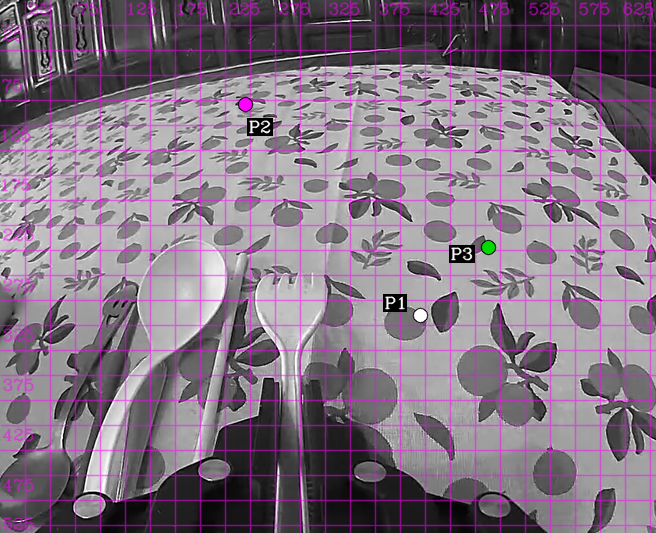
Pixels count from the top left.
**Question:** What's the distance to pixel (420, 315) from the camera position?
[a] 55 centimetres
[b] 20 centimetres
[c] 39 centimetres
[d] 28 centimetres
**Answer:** b

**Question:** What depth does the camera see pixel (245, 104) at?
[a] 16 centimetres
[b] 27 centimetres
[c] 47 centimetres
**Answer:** c

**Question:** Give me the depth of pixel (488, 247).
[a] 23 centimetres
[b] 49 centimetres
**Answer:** a

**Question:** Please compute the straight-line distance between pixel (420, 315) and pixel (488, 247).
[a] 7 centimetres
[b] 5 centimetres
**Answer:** a

